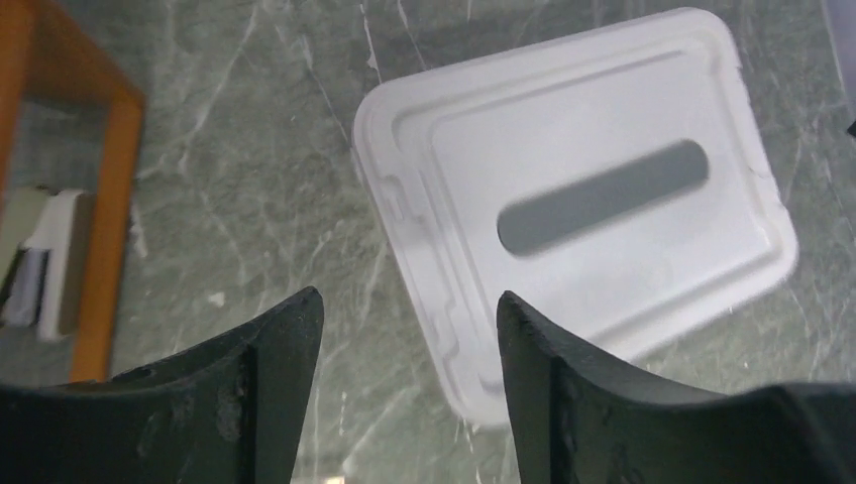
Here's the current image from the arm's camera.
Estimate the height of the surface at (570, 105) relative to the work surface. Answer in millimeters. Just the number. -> 158
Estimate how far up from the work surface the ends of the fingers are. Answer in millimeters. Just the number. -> 248
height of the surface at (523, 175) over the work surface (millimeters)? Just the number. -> 156
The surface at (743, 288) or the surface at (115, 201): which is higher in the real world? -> surface at (743, 288)
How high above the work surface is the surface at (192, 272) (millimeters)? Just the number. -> 0
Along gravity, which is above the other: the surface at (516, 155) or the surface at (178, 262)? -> surface at (516, 155)
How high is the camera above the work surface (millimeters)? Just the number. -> 395
